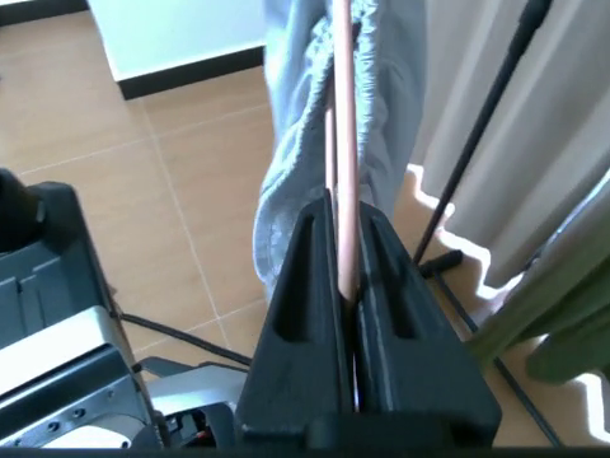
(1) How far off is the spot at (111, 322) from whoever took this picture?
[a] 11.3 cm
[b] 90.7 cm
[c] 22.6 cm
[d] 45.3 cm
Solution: [d]
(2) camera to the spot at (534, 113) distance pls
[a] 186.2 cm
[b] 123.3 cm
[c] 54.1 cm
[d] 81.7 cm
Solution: [d]
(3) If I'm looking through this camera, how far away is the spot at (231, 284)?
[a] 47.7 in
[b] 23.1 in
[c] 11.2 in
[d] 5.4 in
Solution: [a]
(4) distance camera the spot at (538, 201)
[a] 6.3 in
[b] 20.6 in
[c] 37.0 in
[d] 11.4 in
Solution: [c]
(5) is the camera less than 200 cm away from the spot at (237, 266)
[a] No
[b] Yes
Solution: [b]
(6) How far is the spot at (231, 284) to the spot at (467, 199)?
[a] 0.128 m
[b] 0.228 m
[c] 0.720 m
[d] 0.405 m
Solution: [c]
